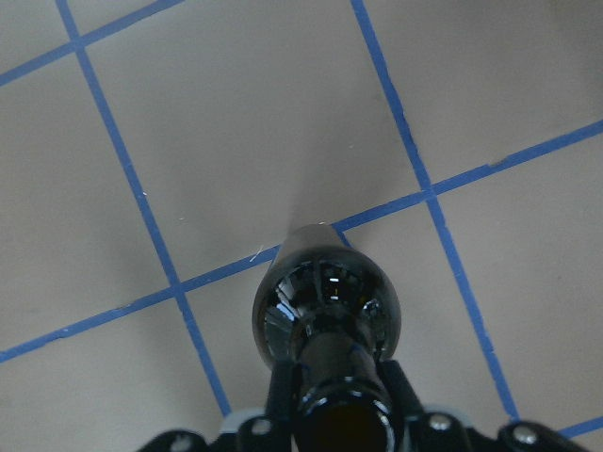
| pixel 341,352 depth | 14 cm |
| Euclidean distance pixel 495,426 to pixel 368,23 | 37 cm |
| pixel 346,414 distance from pixel 577,38 | 38 cm |
| nearer item, pixel 346,414 vs pixel 368,23 | pixel 346,414 |
| pixel 365,85 distance from viewpoint | 37 cm |
